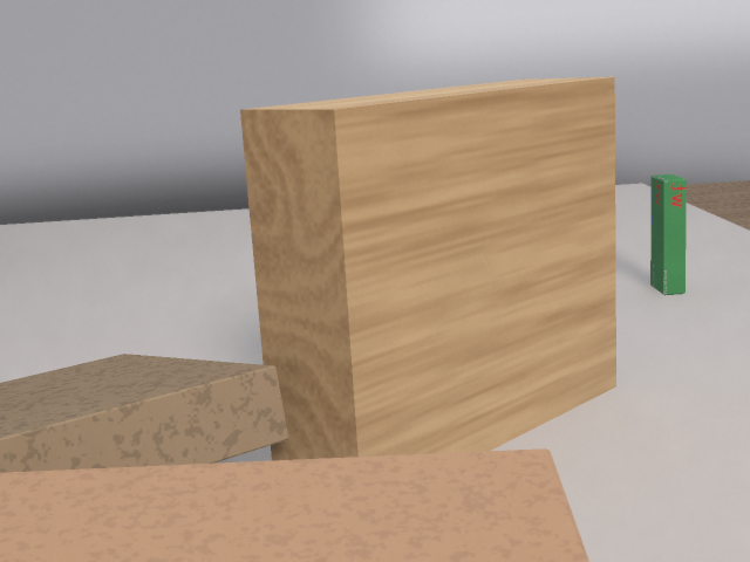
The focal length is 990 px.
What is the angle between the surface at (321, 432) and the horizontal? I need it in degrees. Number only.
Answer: 90
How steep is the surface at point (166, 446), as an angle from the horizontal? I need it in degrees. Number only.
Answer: 79
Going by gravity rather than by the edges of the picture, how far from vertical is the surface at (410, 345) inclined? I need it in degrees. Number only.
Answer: 0
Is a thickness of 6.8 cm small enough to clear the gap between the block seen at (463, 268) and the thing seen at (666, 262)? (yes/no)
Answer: Yes
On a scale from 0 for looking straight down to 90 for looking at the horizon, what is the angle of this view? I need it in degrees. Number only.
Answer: 77
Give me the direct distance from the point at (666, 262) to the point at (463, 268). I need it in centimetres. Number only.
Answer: 22.5
